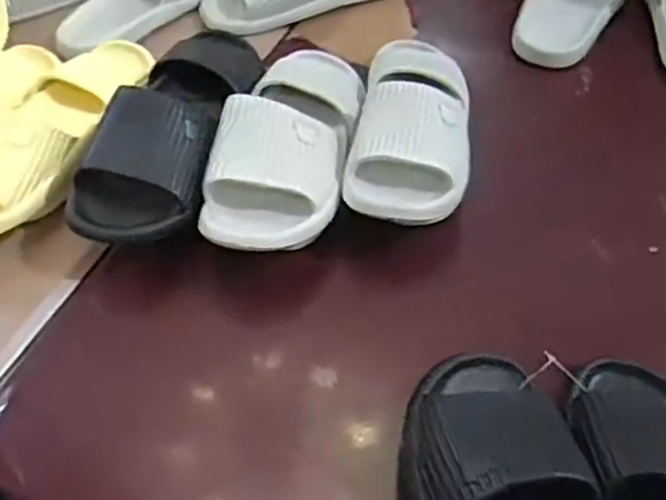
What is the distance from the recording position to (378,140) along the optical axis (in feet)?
2.008

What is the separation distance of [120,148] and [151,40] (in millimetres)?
327

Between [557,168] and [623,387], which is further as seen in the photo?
[557,168]

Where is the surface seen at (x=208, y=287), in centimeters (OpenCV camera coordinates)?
(-12.4, 3.7, 67.0)

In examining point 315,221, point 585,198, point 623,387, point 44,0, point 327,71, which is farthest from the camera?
point 44,0

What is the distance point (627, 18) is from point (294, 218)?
542 millimetres

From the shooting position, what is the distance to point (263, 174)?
1.892ft

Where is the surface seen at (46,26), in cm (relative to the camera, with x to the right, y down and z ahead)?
(-34.8, -27.1, 81.8)

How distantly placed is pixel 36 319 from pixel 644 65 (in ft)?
2.427

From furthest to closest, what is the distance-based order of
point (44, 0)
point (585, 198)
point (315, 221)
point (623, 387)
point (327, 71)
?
1. point (44, 0)
2. point (327, 71)
3. point (585, 198)
4. point (315, 221)
5. point (623, 387)

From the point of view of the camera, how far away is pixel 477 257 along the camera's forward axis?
687 mm

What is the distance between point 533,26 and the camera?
81.2 cm

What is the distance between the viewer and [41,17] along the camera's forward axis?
2.730 ft

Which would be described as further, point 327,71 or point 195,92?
point 327,71

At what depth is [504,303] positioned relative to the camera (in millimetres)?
678

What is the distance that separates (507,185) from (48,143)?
434 millimetres

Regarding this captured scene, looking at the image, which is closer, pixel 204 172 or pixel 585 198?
pixel 204 172

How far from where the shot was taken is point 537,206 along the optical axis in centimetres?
66.4

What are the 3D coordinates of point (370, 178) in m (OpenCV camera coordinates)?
(0.033, -0.063, 0.599)

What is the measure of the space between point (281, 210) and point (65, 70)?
0.352 metres

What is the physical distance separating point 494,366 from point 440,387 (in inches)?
1.92

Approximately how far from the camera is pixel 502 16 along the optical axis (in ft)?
3.169

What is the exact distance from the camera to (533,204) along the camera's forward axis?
664 mm
